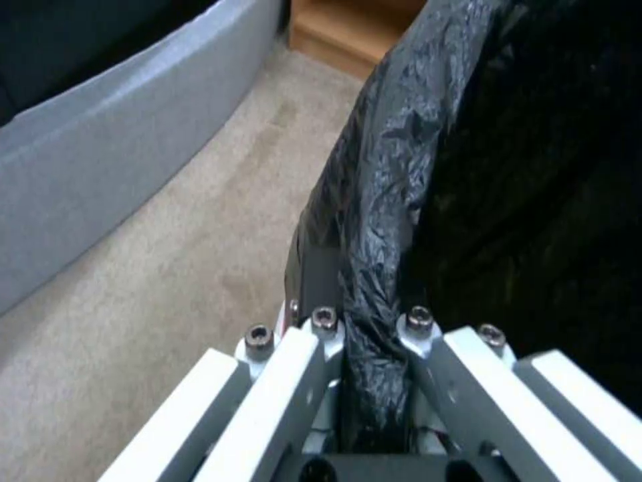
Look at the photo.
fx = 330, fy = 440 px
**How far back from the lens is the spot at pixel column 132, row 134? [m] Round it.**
Roughly 0.52 m

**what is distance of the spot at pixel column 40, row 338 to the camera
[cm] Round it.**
Roughly 46 cm

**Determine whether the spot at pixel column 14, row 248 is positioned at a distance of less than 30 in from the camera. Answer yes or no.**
Yes

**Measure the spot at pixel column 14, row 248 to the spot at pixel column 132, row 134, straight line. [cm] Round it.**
Roughly 19 cm

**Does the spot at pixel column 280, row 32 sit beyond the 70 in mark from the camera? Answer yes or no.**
No

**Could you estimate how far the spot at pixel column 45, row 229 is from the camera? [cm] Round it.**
Roughly 46 cm

